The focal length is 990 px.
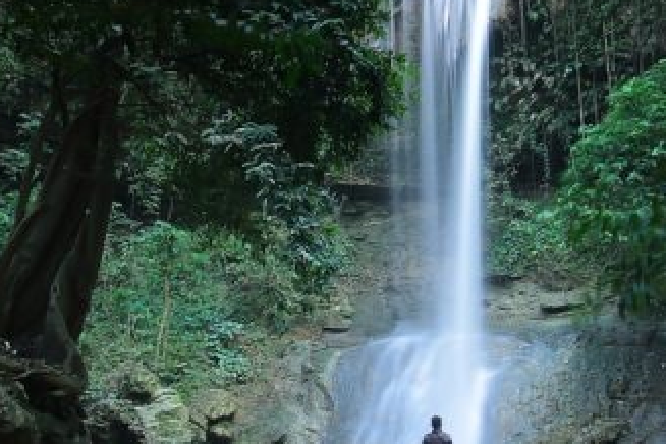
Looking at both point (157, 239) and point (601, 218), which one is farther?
point (157, 239)

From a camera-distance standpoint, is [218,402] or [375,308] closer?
[218,402]

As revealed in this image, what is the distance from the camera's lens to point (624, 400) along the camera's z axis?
610 inches

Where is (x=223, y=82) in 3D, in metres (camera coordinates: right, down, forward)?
(-0.84, -1.08, 7.73)

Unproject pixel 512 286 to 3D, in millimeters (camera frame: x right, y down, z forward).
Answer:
(3822, 1368, 20877)

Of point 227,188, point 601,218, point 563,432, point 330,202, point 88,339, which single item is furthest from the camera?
point 88,339

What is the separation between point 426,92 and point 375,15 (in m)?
12.6

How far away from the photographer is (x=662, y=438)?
1467 cm

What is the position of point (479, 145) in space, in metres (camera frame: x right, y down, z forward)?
(3.25, -1.69, 21.63)

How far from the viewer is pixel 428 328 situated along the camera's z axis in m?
21.1

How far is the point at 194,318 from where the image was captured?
20.2 meters

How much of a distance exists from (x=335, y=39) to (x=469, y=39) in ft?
45.2

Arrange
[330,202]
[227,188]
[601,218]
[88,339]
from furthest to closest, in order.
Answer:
[88,339], [330,202], [227,188], [601,218]

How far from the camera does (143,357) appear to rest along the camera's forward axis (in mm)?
18513

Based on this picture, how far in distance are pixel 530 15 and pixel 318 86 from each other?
40.4 ft

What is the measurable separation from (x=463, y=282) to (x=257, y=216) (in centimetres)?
1074

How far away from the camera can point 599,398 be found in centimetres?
1574

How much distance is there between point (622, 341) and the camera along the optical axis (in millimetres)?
16213

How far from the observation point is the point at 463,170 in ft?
71.3

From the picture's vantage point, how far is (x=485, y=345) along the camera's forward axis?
18771 millimetres

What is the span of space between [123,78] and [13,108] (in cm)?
1662

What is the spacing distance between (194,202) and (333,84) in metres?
2.88

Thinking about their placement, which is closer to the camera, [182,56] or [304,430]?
[182,56]
